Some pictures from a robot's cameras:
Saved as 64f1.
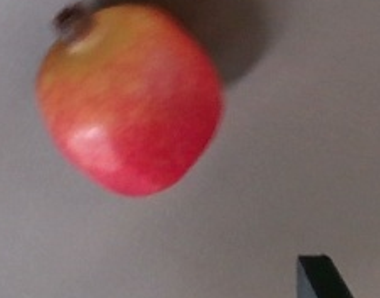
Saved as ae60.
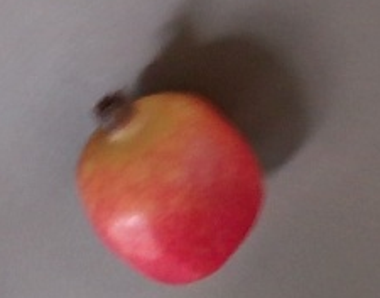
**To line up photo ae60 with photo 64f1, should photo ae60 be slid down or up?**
Up

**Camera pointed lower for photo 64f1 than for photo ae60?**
Yes

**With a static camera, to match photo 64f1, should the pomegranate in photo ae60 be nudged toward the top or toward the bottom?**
Toward the top

